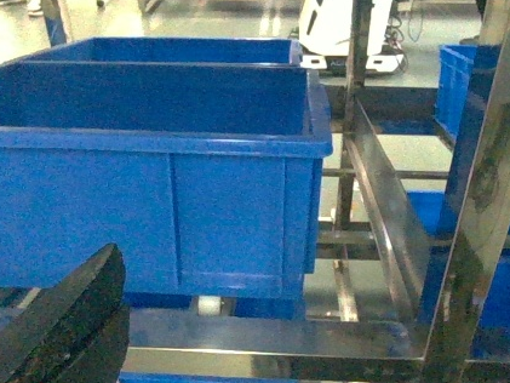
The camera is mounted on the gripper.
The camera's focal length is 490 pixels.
Which direction and how far sideways to align the fingertips with the crate seen at (x=187, y=164)?
A. 9.3 cm to the right
B. 9.3 cm to the left
=> B
If the hand keeps moving straight where it points, how far until the fingertips are level with the crate seen at (x=187, y=164)?
A. 15.3 cm
B. 28.0 cm
=> B
